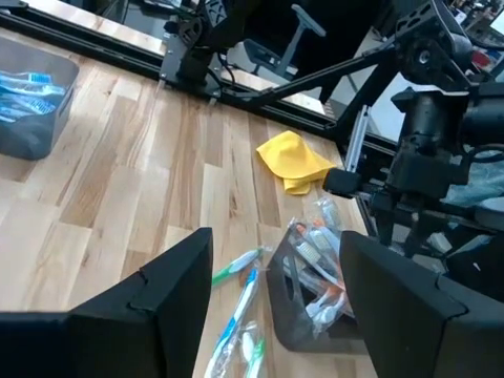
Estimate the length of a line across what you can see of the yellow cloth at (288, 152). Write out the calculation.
Physical size: about 11.2 cm
Edge pixels: (275, 136), (311, 181)
Size in pixels = sqrt((311 - 275)^2 + (181 - 136)^2) = 58 px
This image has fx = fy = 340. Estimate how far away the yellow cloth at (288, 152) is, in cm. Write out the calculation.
Depth = focal length * physical size / size in pixels = 340 * 11.2 / 58 = 65.7 cm
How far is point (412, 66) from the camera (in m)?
0.364
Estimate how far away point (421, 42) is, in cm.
35.6
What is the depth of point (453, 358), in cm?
5.7
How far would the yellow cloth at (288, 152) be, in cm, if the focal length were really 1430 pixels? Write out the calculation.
Depth = focal length * physical size / size in pixels = 1430 * 11.2 / 58 = 276.1 cm
